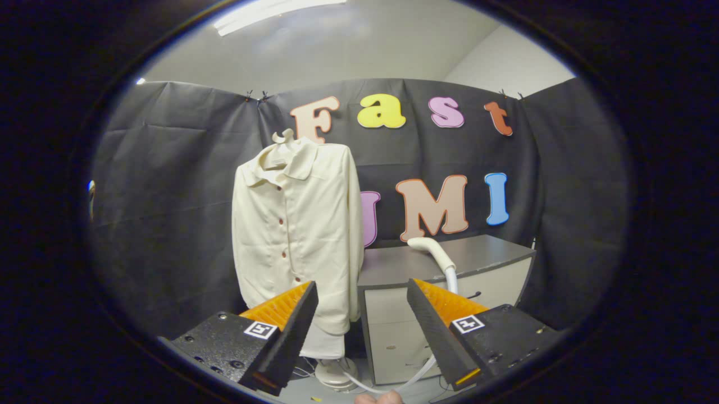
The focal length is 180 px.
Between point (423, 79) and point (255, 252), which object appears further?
point (423, 79)

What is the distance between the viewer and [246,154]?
70.9 cm

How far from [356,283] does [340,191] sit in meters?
0.277

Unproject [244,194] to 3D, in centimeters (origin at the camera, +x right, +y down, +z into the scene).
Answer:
(-36.6, -5.0, 47.3)

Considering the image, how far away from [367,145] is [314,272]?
2.116 ft

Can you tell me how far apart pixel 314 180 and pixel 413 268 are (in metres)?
0.367

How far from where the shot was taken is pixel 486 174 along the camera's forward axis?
0.766m

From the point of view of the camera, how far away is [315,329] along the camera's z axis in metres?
0.402

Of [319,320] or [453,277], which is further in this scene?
[319,320]

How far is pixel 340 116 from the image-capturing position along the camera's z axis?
0.784 m

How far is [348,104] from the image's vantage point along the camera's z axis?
78.0cm

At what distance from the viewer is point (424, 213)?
2.609ft

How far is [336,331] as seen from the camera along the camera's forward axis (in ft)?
1.277

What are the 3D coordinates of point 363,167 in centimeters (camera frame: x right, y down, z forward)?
(-0.6, -21.3, 79.6)

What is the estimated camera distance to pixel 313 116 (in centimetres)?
78.5

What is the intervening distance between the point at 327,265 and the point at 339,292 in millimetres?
85

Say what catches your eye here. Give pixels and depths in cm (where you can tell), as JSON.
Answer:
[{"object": "stand", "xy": [336, 373]}, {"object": "cream button-up shirt", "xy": [297, 230], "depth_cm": 44.5}]

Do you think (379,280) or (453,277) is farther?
(379,280)
